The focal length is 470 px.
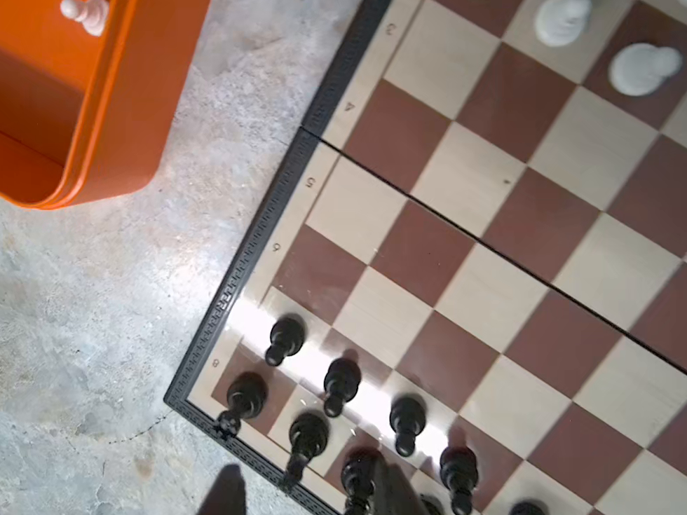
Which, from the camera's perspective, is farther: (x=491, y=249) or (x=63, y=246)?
(x=63, y=246)

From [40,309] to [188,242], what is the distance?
0.336 feet

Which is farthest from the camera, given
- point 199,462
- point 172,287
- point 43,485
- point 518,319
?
point 43,485

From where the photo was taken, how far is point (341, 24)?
0.194m

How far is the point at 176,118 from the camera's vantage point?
216 mm

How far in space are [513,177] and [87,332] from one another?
0.739 feet

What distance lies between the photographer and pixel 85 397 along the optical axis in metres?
0.262

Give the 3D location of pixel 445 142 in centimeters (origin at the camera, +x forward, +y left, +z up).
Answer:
(18.3, -3.9, 4.2)

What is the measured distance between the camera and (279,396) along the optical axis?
0.221 meters

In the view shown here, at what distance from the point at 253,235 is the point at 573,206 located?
0.413ft

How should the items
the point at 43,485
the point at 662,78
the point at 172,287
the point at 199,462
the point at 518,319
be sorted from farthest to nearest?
the point at 43,485
the point at 199,462
the point at 172,287
the point at 518,319
the point at 662,78

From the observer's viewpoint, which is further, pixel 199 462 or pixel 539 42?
pixel 199 462

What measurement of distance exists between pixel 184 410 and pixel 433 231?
14.5cm

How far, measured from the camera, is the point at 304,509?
0.252m

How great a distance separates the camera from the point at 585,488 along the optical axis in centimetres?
20.6

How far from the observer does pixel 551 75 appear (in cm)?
17.2

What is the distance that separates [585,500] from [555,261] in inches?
3.71

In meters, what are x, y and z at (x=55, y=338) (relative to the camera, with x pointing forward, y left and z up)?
(0.257, 0.161, -0.042)

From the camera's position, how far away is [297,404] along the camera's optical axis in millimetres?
220

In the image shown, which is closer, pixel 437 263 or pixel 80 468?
pixel 437 263

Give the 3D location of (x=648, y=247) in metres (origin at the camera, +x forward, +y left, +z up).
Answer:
(0.181, -0.109, 0.004)

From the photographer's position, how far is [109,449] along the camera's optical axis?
0.875 feet

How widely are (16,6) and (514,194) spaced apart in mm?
245
